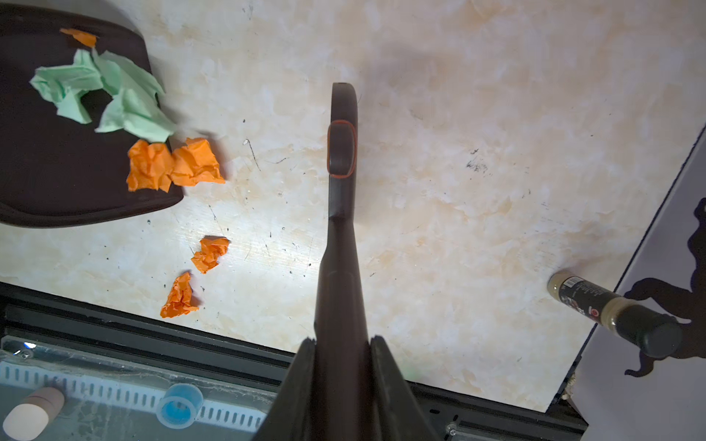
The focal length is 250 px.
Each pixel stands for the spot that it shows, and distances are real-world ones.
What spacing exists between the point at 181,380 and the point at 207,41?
38.7cm

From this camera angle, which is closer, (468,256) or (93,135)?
(93,135)

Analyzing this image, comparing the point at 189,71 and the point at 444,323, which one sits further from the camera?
the point at 444,323

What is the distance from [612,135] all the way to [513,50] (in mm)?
162

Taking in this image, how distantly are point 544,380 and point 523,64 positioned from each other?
416mm

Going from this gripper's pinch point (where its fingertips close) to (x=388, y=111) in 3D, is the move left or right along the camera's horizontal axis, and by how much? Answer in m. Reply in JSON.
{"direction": "right", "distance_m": 0.053}

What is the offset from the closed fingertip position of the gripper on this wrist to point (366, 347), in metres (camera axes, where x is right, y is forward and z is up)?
(0.009, -0.008, 0.005)

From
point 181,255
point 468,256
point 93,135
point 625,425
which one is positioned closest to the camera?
point 93,135

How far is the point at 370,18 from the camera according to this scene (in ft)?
0.846

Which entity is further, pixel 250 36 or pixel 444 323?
pixel 444 323

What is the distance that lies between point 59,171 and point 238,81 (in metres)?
0.189

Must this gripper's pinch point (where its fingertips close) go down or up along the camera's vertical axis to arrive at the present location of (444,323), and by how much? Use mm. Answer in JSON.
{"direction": "down", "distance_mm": 97}

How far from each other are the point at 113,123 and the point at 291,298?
0.250 meters

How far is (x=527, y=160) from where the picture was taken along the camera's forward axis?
0.299 m

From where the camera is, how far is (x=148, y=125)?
236 mm

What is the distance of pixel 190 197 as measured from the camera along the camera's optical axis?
28.4cm

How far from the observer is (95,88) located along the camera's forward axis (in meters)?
0.225

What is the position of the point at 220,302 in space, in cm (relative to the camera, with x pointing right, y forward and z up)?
(-15.4, 31.3, -11.0)

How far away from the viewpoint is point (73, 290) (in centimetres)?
29.9

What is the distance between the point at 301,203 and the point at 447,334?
0.263 m

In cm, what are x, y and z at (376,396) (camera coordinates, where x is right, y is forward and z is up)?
(1.0, 7.3, -5.2)

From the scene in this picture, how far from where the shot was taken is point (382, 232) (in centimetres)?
30.7

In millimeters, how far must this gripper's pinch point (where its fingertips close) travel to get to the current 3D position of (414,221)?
233

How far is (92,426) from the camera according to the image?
13.15 inches

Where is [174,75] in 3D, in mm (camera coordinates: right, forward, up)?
(-175, 257, 130)

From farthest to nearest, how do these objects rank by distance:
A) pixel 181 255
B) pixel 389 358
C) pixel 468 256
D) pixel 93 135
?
pixel 468 256
pixel 181 255
pixel 93 135
pixel 389 358

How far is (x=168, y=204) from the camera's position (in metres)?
0.281
